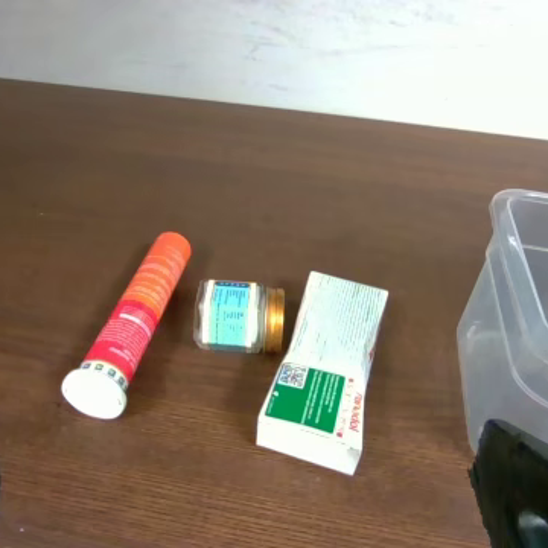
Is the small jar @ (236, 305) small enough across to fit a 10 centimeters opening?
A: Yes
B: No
A

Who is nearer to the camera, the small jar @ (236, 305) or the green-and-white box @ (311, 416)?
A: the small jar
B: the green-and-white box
B

